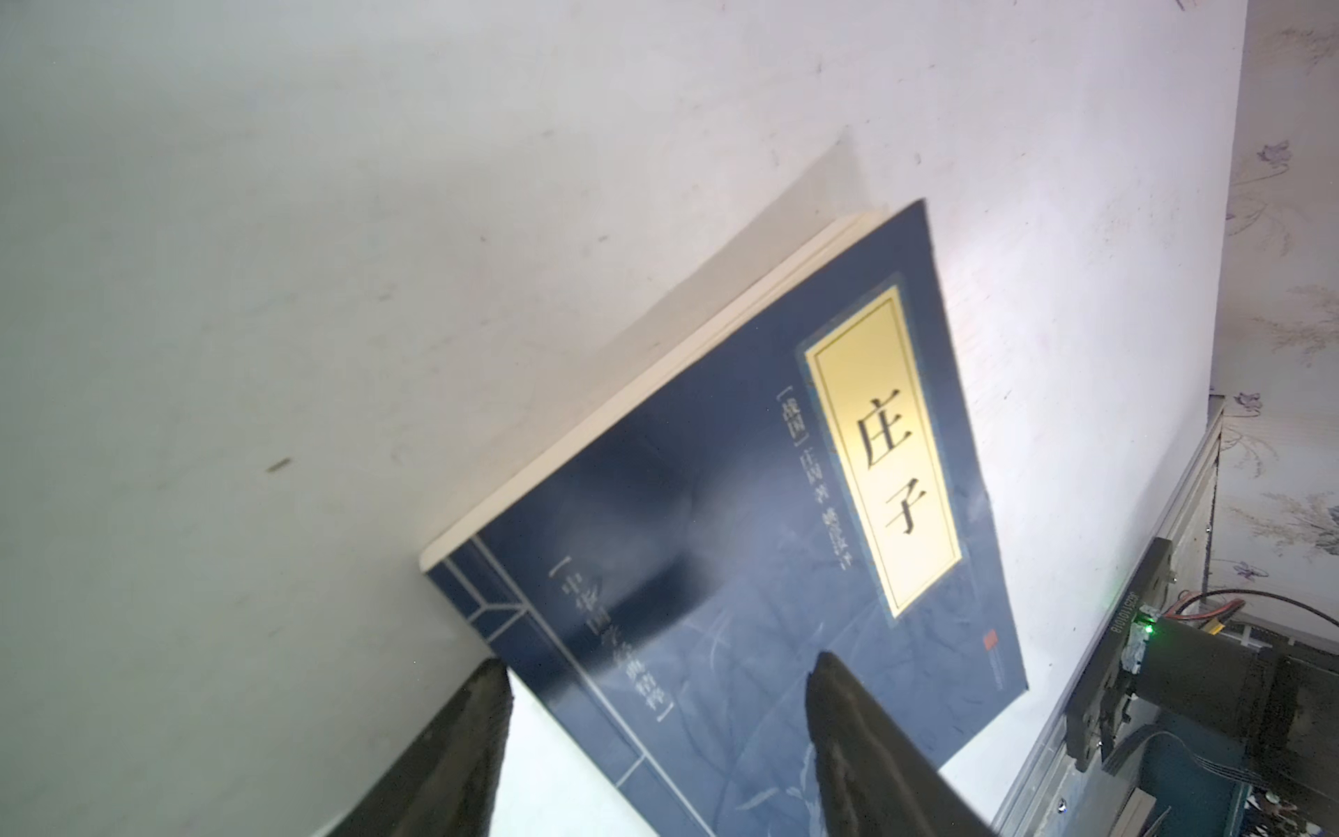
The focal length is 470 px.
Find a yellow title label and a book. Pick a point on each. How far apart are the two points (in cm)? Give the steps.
Yellow title label: pixel (862, 361), depth ≈ 11.4 cm
Book: pixel (750, 521), depth ≈ 10.9 cm
Difference across the image ≈ 4.5 cm
Depth difference = 11.4 − 10.9 = 0.5 cm
Straight-line distance = √(difference across the image² + depth difference²) = √(4.5² + 0.5²) = 4.5 cm
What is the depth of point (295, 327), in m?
0.070
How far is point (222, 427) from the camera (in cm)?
6.7
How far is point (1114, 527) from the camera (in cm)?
33.8
